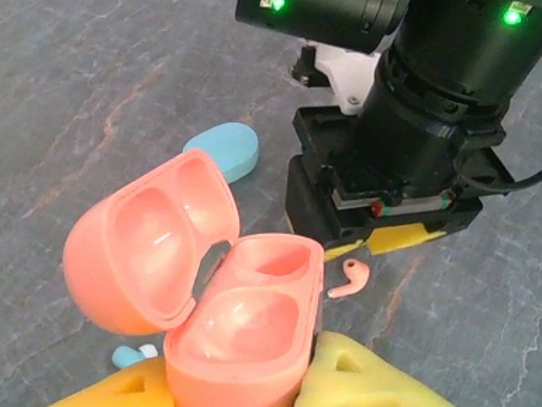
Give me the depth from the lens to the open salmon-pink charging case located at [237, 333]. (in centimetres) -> 8.8 cm
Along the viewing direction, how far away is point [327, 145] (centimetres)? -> 27.9 cm
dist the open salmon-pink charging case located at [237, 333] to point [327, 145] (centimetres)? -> 20.0 cm
